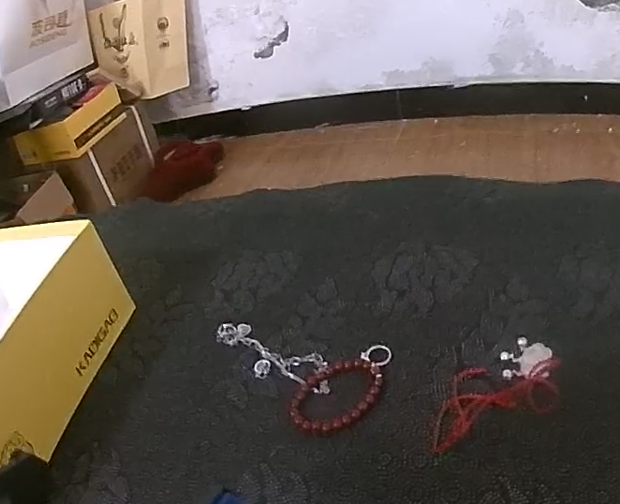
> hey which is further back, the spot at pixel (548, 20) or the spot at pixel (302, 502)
the spot at pixel (548, 20)
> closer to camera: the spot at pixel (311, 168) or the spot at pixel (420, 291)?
the spot at pixel (420, 291)
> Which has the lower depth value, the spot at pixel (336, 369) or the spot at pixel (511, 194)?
the spot at pixel (336, 369)
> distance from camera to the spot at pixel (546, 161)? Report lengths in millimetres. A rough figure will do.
1397 mm
